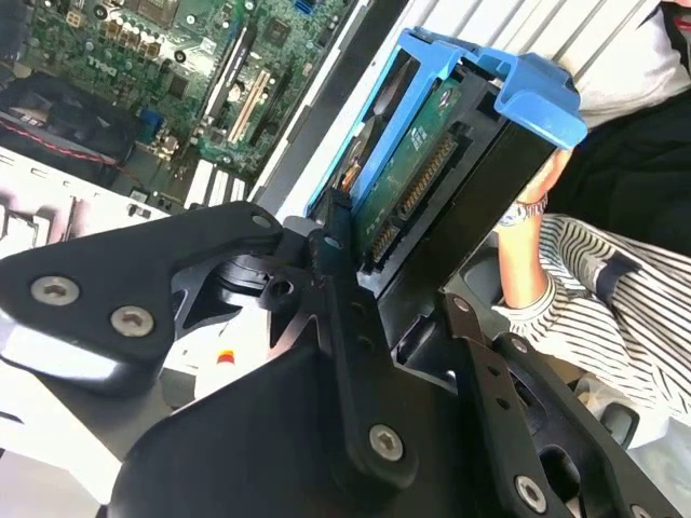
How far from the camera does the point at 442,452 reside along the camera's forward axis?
0.074 meters

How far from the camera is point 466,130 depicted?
11.3cm

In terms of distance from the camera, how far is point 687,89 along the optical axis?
2.384 feet

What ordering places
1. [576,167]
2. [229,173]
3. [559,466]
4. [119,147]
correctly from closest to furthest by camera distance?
[559,466], [119,147], [229,173], [576,167]

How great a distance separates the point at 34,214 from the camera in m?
0.512

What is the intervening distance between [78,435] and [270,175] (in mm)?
299

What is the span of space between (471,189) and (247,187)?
408 millimetres

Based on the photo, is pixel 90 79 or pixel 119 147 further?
pixel 90 79

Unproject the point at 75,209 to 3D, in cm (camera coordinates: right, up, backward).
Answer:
(-32.6, 5.7, -51.6)

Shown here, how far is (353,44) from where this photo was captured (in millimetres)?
289

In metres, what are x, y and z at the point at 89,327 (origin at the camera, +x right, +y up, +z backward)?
(-0.038, -0.010, -0.063)

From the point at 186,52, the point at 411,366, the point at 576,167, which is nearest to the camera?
the point at 411,366

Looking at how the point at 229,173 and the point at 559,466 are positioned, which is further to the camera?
the point at 229,173

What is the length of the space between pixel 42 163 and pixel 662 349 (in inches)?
29.85

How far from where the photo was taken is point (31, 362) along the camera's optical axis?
0.202ft

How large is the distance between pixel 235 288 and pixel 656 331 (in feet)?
2.280

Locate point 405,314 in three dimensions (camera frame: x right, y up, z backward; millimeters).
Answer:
(19, -18, -133)

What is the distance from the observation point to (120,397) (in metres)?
0.066

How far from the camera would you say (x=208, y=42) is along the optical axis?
41.7 centimetres

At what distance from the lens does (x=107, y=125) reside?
37.1 centimetres

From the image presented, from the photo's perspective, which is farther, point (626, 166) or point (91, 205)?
point (626, 166)

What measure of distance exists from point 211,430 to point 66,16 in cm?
47.3

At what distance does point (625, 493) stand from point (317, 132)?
0.288m
